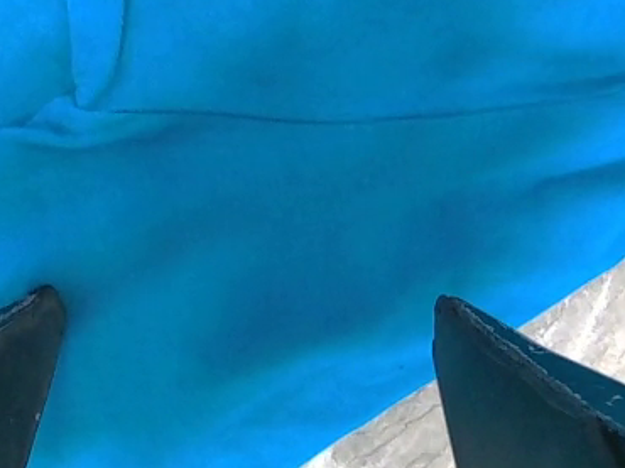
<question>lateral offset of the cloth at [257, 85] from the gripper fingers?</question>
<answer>Right: 3 mm</answer>
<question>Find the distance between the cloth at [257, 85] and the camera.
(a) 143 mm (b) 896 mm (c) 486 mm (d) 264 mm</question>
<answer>a</answer>
